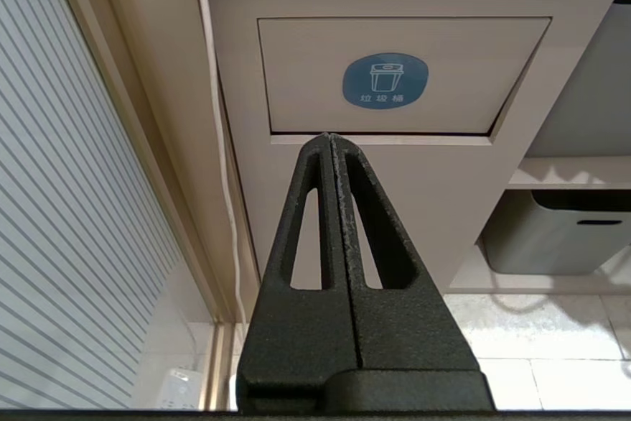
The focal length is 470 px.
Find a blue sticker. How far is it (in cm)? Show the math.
Pixel: (386, 77)
Opposite edges: (343, 81), (426, 81)
Size in pixels = 426 - 343 = 83 px
True size ~ 10.0 cm
Depth = focal length * true size / size in pixels = 470 * 10.0 / 83 = 56.6 cm
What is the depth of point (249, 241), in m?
0.86
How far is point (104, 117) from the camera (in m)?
0.43
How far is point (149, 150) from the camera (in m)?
0.51
